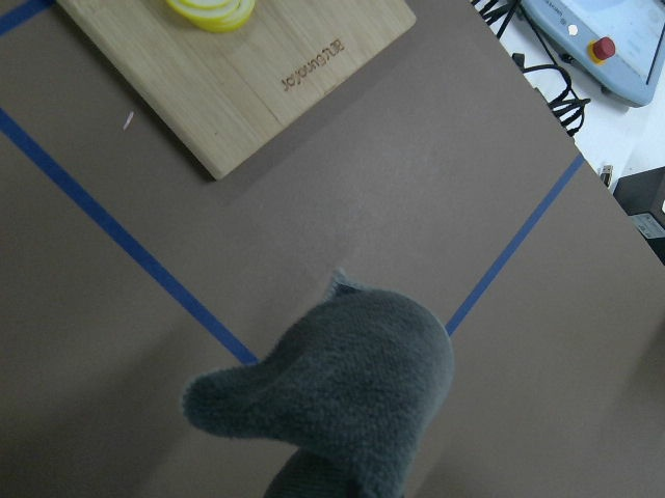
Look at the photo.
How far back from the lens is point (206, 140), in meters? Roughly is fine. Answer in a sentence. In camera coordinates, point (206, 140) has a depth of 0.35 m.
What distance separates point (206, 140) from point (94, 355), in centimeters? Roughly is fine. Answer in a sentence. Between point (206, 140) and point (94, 355), the distance is 16 cm.
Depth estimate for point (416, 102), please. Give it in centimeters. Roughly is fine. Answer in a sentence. Along the camera's viewing axis, point (416, 102) is 44 cm out.
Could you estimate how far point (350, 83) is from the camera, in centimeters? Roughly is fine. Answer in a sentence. Point (350, 83) has a depth from the camera of 41 cm.
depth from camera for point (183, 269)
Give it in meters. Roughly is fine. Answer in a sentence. The z-distance from the camera to point (183, 269) is 0.34 m.
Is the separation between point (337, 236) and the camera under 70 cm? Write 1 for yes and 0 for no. 1
